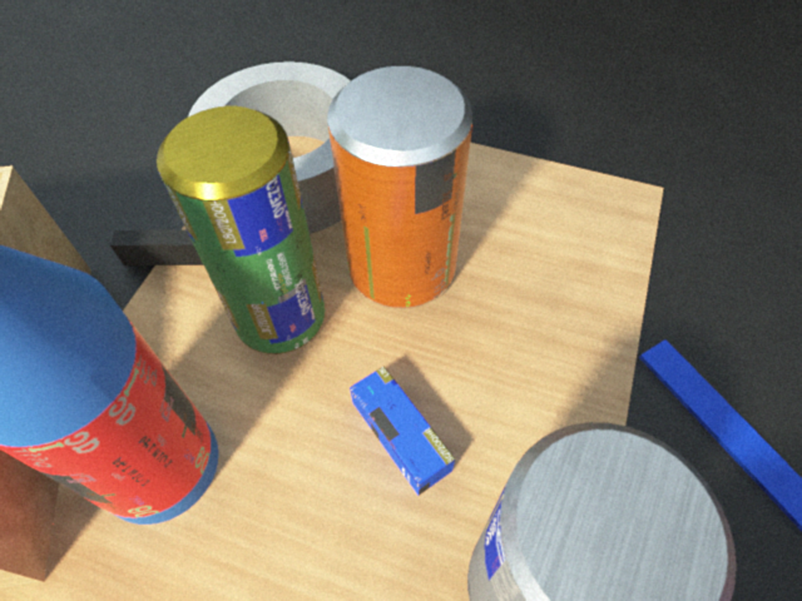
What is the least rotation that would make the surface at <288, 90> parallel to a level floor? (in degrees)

90

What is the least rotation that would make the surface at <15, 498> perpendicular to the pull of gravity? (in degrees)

90

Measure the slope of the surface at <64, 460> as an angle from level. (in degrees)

90

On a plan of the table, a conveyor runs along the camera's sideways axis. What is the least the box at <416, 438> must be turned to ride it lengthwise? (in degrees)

55

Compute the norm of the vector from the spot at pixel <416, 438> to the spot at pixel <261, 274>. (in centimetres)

10.7

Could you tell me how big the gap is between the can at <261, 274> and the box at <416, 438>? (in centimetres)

4.4

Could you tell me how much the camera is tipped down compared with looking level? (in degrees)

57

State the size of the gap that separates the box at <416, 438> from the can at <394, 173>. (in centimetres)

4.6

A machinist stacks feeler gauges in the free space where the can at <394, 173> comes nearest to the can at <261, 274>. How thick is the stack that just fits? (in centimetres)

2.1

